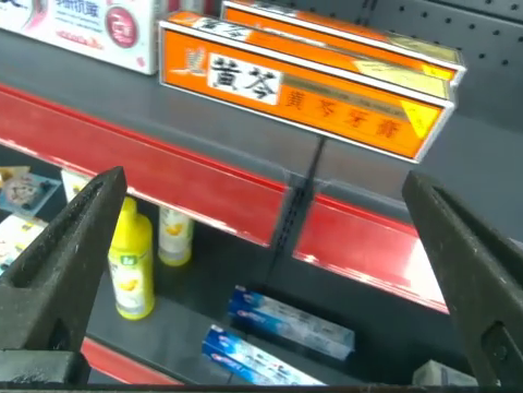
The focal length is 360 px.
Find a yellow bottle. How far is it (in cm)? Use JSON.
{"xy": [131, 243], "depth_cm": 44.3}
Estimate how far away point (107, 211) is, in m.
0.111
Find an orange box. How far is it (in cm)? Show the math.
Pixel: (361, 99)
Edges: (160, 41), (441, 124)
Apparent span = sqrt((441 - 160)^2 + (124 - 41)^2) = 293 px
Physical span ≈ 19.2 cm
Depth = focal length * physical span / apparent span = 360 * 19.2 / 293 = 23.6 cm
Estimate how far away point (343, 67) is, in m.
0.222
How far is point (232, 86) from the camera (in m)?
0.252
